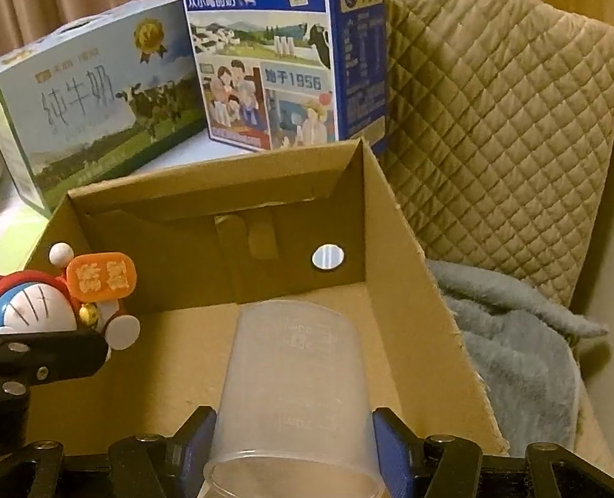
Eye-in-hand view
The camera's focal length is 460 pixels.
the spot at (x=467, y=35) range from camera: 52 cm
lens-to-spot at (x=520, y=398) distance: 54 cm
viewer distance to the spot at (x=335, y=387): 13 cm
